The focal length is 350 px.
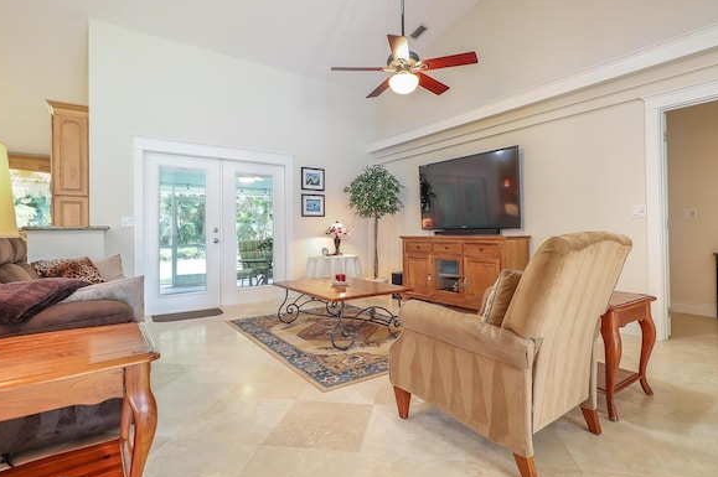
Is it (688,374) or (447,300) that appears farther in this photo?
(447,300)

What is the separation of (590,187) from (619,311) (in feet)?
7.00

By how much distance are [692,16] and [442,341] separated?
3446 mm

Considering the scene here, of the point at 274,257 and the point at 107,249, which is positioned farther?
the point at 274,257

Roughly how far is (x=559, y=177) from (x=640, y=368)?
87.0 inches

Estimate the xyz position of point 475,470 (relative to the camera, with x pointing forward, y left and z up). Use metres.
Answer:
(1.48, -0.48, -0.96)

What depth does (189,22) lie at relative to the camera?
4166 mm

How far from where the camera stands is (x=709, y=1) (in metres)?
2.69

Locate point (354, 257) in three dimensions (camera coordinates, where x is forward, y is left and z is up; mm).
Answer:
(5385, 72, -279)

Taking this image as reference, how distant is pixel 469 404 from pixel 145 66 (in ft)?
16.2

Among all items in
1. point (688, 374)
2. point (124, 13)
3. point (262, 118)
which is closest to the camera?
point (688, 374)

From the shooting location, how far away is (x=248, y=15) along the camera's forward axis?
13.7 ft

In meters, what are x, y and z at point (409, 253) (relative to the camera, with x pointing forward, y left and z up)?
(4.84, -0.70, -0.20)

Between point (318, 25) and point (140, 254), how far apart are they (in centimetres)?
358

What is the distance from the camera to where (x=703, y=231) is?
12.8ft

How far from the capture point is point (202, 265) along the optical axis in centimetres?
476

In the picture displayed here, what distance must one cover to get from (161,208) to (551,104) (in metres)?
4.71

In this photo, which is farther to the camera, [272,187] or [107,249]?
[272,187]

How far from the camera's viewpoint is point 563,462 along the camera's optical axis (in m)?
1.52

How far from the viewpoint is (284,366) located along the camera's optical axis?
265 cm

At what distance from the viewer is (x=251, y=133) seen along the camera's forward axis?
5.01 metres

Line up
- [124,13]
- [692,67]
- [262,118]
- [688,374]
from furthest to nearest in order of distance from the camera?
[262,118] > [124,13] > [692,67] > [688,374]

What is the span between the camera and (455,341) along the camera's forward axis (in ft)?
5.03
